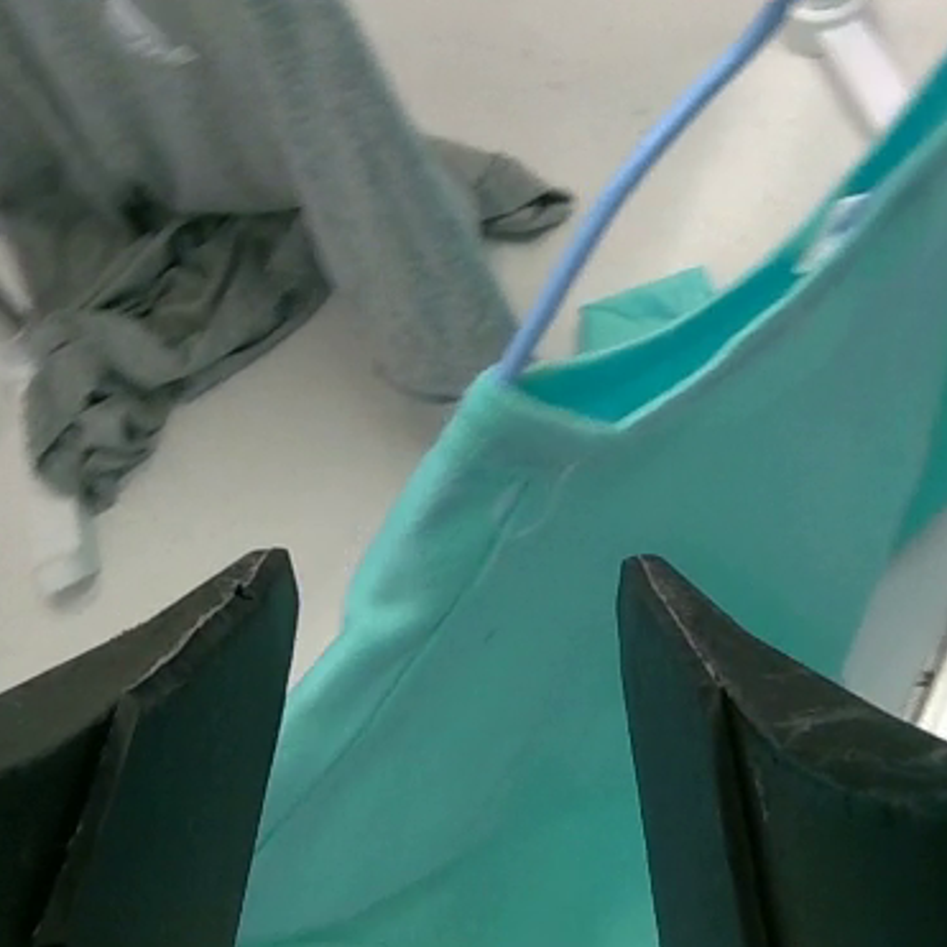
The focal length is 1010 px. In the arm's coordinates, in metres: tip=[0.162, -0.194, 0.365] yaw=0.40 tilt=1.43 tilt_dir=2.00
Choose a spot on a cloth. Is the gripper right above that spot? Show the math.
Cloth: at (713, 478)
Where the gripper would land: (630, 902)
Gap right in the picture ≈ 0.043 m
Gap up in the picture ≈ 0.049 m
Picture right, in the arm's axes = (cos(yaw), sin(yaw)) = (cos(0.40), sin(0.40)) = (0.921, 0.389)
Picture up, in the arm's axes = (-sin(yaw), cos(yaw)) = (-0.389, 0.921)
Move = gap right * picture right + gap up * picture up = 0.043 * (0.921, 0.389) + 0.049 * (-0.389, 0.921) = (0.021, 0.062) m
Target = tip + move = (0.162, -0.194) + (0.021, 0.062) = (0.183, -0.132) m
Distance to move = sqrt(0.021^2 + 0.062^2) = 0.065 m
Lined up (within 0.02 m)? 0.065 >= 0.02, so no
